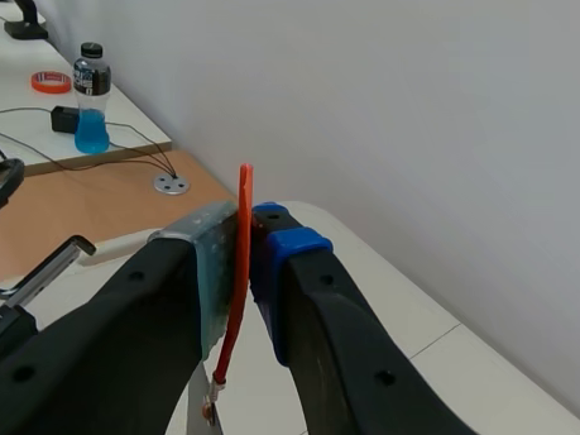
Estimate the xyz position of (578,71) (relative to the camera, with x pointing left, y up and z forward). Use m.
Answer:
(-0.307, 0.156, 0.516)

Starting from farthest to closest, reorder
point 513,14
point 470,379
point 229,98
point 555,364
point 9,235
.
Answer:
1. point 229,98
2. point 9,235
3. point 555,364
4. point 513,14
5. point 470,379

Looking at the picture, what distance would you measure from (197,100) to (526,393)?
0.829 m

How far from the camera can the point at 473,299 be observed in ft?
2.251

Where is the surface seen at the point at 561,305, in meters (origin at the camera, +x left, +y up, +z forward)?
(-0.331, -0.107, 0.596)

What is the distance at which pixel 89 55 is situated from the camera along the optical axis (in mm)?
928

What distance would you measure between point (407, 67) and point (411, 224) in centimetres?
22.5

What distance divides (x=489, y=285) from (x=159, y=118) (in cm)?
86.2

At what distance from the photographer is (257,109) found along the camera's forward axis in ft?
3.023

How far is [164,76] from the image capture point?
3.709 feet

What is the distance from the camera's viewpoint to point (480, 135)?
2.023 feet

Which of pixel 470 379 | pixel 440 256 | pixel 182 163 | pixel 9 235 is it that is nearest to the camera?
pixel 470 379

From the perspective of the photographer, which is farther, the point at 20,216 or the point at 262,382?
the point at 20,216

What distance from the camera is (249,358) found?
1.524ft

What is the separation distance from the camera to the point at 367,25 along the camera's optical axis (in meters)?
0.698

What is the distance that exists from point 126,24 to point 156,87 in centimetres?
18.3

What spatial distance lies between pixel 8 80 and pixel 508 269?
1199mm

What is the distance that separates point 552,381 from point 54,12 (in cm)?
161.5

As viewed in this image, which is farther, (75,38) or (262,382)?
(75,38)

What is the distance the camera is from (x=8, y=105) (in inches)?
43.56

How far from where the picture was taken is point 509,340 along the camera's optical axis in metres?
0.659

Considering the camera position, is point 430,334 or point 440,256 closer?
point 430,334

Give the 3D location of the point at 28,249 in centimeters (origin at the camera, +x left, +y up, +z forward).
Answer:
(42.5, -5.2, 80.2)
